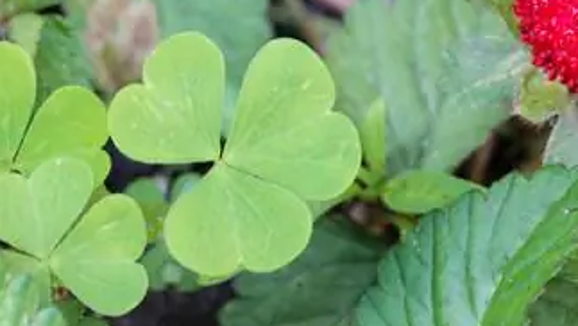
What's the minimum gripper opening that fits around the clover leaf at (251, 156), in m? 0.017 m
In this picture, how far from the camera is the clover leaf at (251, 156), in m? 0.149 m
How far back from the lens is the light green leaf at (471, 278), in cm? 14.9 cm
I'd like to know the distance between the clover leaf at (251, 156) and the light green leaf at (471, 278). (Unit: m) 0.018 m
